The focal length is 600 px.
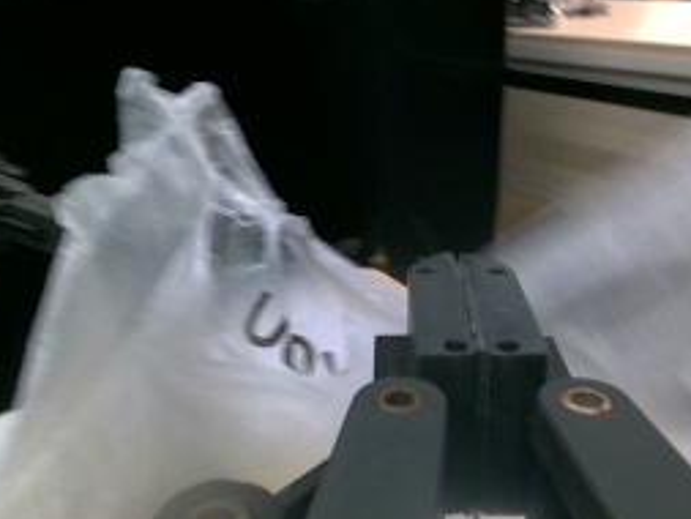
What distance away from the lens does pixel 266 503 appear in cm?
5.8

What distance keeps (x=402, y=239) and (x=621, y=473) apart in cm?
149.2

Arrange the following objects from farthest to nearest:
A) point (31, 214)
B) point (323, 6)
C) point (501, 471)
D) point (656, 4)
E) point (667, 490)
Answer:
point (656, 4) → point (323, 6) → point (31, 214) → point (501, 471) → point (667, 490)

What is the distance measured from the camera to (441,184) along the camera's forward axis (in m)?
1.514

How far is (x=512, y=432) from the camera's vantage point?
0.079 m

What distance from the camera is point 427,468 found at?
5.9cm

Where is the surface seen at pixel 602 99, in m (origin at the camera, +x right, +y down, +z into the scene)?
(0.509, -0.317, 1.135)

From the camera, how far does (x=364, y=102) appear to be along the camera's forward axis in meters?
1.388

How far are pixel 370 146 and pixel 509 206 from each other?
2.085 ft

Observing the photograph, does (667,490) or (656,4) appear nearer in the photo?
(667,490)

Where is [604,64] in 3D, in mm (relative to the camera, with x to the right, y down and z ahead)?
(625, -471, 1378)

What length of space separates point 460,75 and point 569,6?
26.70 inches

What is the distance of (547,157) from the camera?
1.675 m

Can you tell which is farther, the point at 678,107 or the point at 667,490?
the point at 678,107

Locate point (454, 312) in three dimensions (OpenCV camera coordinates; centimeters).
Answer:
(1.7, 0.8, 9.2)

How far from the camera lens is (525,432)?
3.09 inches

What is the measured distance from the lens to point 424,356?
8.2cm

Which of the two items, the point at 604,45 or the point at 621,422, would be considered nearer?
the point at 621,422

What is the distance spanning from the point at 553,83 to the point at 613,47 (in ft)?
0.775

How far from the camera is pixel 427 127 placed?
4.692ft

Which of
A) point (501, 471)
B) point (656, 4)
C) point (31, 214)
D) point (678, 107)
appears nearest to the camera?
point (501, 471)
